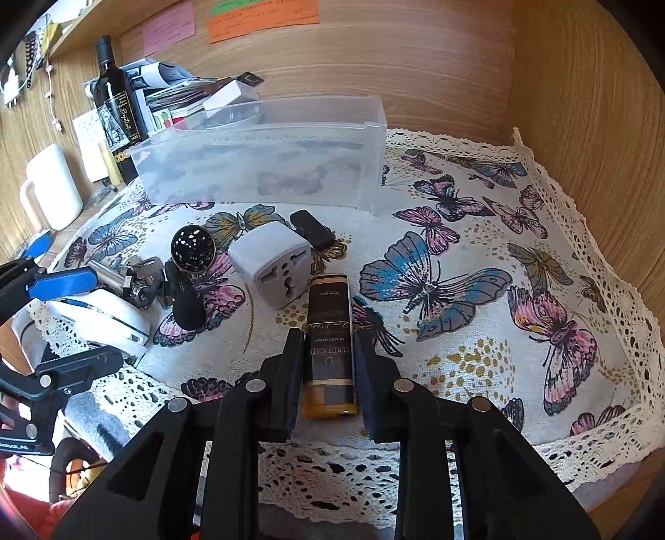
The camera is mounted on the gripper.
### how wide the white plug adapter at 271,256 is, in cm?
3.6 cm

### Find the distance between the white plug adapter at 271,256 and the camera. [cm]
12.1 cm

